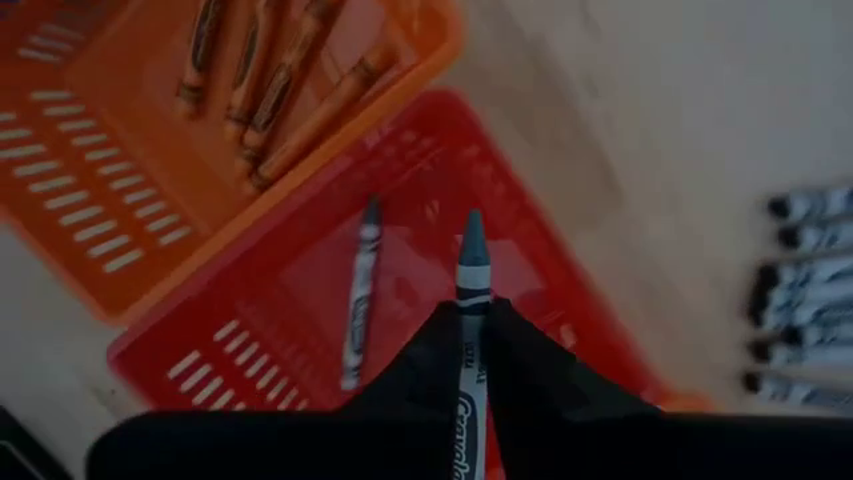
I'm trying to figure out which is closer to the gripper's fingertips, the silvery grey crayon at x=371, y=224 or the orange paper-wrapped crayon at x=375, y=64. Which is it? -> the silvery grey crayon
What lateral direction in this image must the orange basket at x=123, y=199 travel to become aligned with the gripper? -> right
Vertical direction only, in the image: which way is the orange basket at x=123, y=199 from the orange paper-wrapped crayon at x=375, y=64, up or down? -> down
